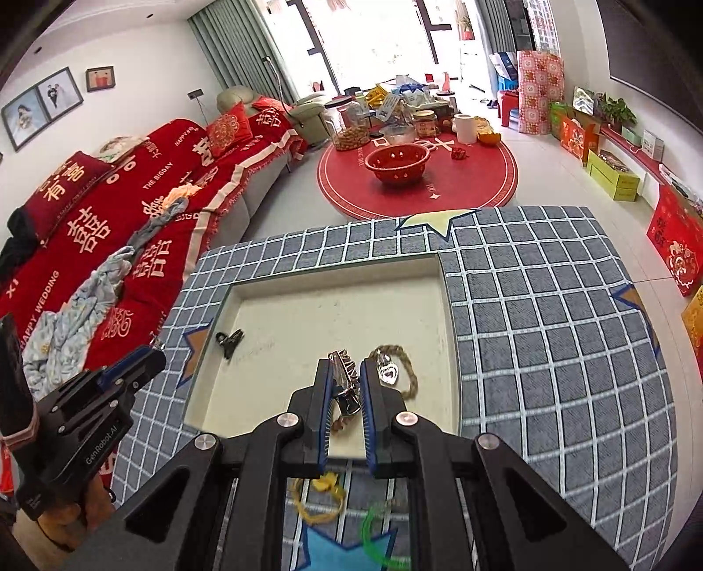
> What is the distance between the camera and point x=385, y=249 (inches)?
I'd estimate 14.3 inches.
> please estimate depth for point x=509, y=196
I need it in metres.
It's about 0.531 metres away.
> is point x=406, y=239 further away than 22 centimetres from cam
yes
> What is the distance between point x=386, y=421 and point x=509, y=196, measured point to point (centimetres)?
About 66.5 centimetres.
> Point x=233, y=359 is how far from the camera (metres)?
Roughly 0.324 metres from the viewpoint.
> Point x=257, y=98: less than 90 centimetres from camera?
no
